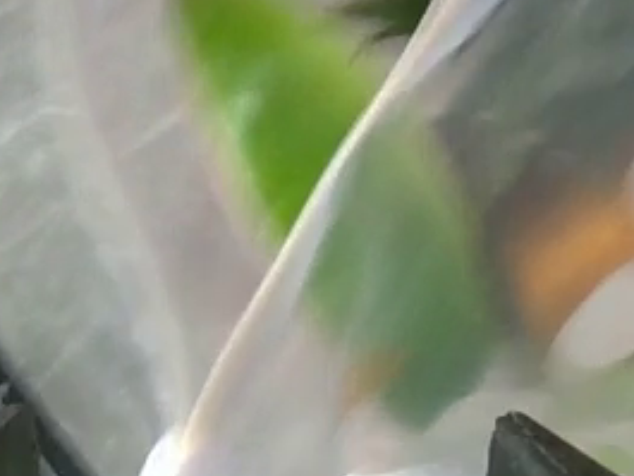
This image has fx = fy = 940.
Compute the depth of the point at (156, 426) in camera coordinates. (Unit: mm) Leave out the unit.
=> 445
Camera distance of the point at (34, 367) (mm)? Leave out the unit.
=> 486
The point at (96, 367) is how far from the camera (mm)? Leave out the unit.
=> 468
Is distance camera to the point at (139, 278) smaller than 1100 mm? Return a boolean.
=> true
